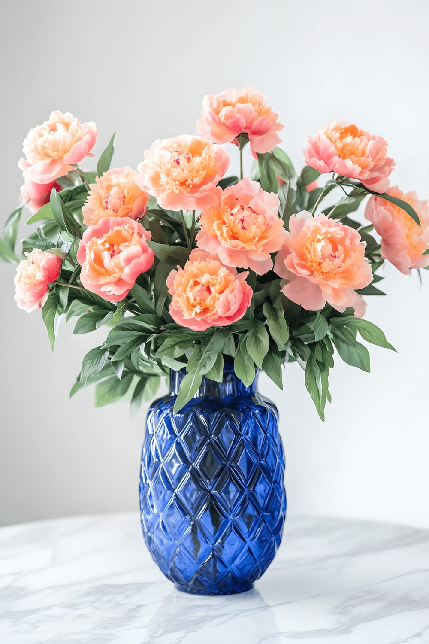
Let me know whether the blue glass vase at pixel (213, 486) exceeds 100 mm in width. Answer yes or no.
yes
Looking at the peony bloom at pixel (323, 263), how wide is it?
about 106 mm
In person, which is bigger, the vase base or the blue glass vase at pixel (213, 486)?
the blue glass vase
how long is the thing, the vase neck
about 96 mm
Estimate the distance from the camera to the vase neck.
about 1106 mm
